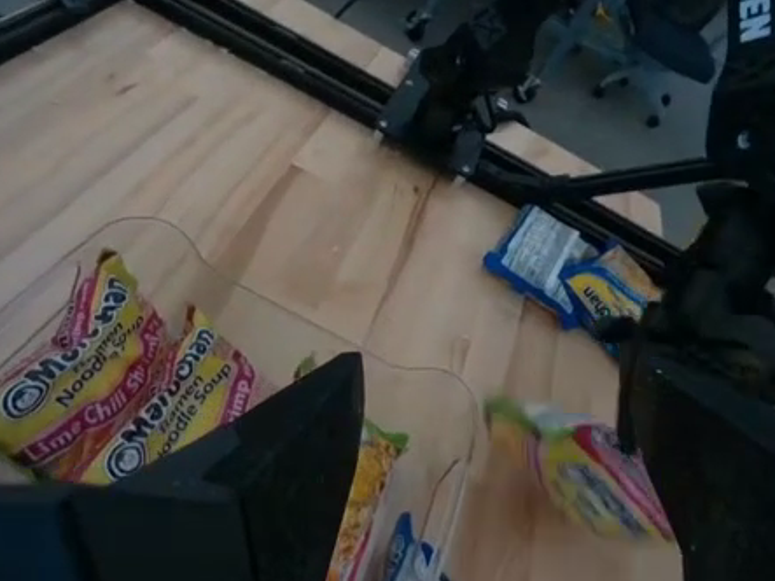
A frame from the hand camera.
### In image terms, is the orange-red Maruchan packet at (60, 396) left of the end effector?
yes

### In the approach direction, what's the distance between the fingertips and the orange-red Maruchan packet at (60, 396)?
154 millimeters or so.

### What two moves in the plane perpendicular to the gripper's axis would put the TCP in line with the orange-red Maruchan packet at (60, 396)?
You'd move 214 millimeters left and 96 millimeters down.

